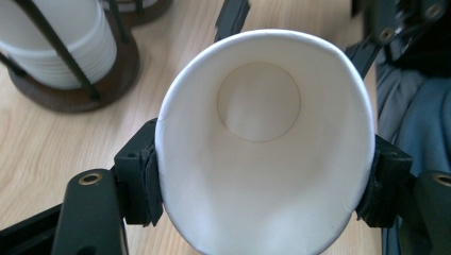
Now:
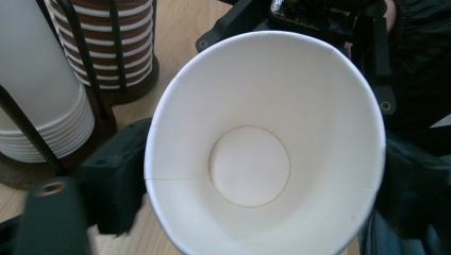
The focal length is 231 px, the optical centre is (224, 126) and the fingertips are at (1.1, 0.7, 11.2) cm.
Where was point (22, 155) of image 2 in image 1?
[58, 81]
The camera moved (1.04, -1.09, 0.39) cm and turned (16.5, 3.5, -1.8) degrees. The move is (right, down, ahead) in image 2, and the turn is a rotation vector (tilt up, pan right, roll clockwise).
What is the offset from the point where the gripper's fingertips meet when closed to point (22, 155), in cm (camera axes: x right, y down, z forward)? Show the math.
Same point in image 1: (58, 81)
Lens distortion: small
With the camera's turn undone = (58, 81) rotated by (-16.5, -3.5, 1.8) degrees = (39, 142)
Parallax in x = 39 - 22 = 17 px
Pixels from centre = 39 - 224 = -185 px
Depth = (focal length * move right - pixels from centre * move ahead) / parallax = (231 * 1.04 - (-185) * 0.39) / 17 = (240.24 - (-72.15)) / 17 = 312.39 / 17 = 18.4 cm
Right of the camera = (x - centre x) * depth / focal length = (22 - 224) * 18.4 / 231 = -16.1 cm
Down from the camera = (y - centre y) * depth / focal length = (155 - 126) * 18.4 / 231 = 2.3 cm
From the fingertips = (right, down, depth) - fingertips = (-16.1, 2.3, 18.4) - (1.1, 0.7, 11.2) = (-17.2, 1.6, 7.2) cm
If I closed now, would that point be between the fingertips? no
